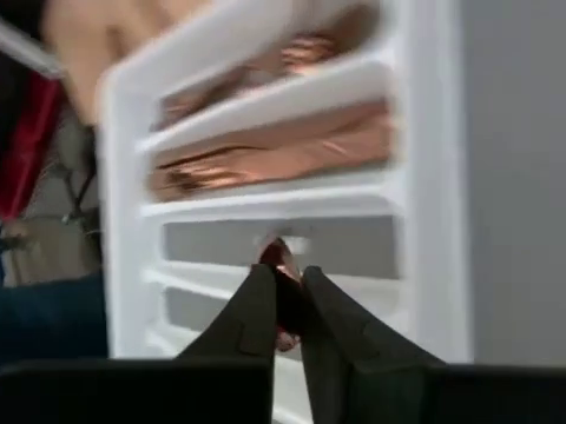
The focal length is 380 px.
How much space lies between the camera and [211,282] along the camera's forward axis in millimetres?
286

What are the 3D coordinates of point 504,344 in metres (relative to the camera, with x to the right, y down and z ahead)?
(0.098, 0.059, 0.179)

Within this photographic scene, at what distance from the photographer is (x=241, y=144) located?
25.9cm

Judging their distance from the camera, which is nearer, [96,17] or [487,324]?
[487,324]

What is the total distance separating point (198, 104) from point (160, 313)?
0.19 m

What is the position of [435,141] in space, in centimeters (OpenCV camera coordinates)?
(7.2, -3.3, 18.8)

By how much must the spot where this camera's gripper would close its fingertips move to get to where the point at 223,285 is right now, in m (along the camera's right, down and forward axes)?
(-0.044, 0.035, 0.166)

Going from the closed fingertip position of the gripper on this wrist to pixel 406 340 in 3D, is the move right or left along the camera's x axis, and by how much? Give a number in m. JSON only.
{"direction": "right", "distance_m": 0.021}

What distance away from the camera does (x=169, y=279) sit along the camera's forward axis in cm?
31.7

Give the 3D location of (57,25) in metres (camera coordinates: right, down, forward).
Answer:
(-0.298, -0.247, 0.475)

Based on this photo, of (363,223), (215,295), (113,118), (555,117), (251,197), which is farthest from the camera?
(113,118)

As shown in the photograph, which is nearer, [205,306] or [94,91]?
[205,306]

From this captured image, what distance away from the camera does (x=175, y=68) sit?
0.29 metres

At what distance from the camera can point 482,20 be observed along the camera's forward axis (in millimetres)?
181

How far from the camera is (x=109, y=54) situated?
0.39 m

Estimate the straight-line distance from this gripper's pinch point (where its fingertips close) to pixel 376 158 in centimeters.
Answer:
11.6

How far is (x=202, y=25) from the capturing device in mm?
241

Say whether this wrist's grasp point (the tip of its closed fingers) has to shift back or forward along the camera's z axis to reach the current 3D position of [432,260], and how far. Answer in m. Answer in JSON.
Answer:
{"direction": "forward", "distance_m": 0.069}

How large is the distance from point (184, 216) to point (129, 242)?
2.67 inches

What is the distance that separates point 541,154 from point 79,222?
7.518 feet

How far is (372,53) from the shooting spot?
0.17 meters

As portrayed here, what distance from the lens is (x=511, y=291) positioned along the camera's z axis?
17.7 cm

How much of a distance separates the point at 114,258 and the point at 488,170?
28.7 centimetres

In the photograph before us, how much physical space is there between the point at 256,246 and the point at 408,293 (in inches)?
4.66

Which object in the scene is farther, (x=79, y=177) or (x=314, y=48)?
(x=79, y=177)

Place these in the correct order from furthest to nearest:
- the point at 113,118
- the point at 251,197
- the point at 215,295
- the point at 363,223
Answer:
the point at 113,118 > the point at 215,295 > the point at 251,197 > the point at 363,223
